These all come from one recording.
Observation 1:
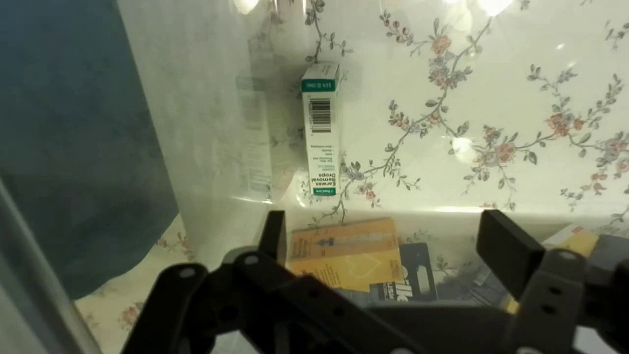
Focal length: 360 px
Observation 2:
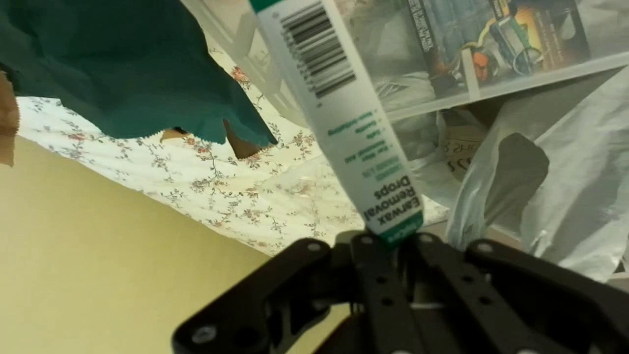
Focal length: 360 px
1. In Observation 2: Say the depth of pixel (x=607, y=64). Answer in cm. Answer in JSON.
{"value_cm": 30.3}
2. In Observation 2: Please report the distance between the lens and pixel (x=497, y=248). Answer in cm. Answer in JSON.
{"value_cm": 11.9}
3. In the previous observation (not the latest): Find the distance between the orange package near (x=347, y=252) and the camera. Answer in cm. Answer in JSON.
{"value_cm": 35.7}
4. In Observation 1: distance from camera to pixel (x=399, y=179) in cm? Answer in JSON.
{"value_cm": 35.9}
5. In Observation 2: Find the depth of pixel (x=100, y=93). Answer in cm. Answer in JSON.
{"value_cm": 19.7}
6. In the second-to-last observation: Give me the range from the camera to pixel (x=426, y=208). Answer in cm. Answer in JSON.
{"value_cm": 37.2}
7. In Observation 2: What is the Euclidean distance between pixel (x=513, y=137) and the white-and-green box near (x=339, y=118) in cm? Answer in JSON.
{"value_cm": 24.6}
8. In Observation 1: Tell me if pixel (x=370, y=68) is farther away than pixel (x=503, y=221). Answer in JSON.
{"value": true}
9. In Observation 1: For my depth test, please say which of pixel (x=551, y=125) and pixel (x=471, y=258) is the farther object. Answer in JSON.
{"value": "pixel (x=471, y=258)"}
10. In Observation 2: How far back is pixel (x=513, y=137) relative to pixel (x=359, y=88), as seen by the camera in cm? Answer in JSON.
{"value_cm": 18.7}
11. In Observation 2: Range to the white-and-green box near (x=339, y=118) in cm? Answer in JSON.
{"value_cm": 12.2}
